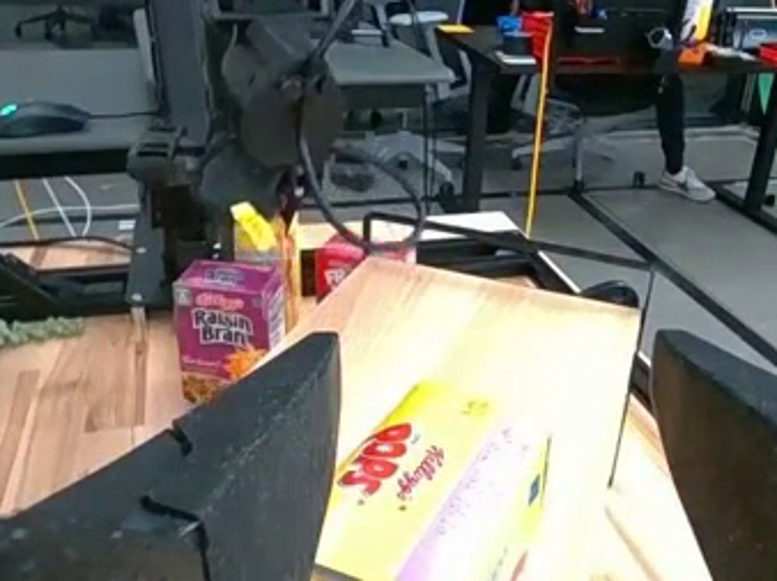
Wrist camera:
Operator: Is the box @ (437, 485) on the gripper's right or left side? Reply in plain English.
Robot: Left.
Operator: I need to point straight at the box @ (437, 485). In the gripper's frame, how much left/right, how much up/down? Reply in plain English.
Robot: Shift 1.0 cm left and 4.9 cm down.
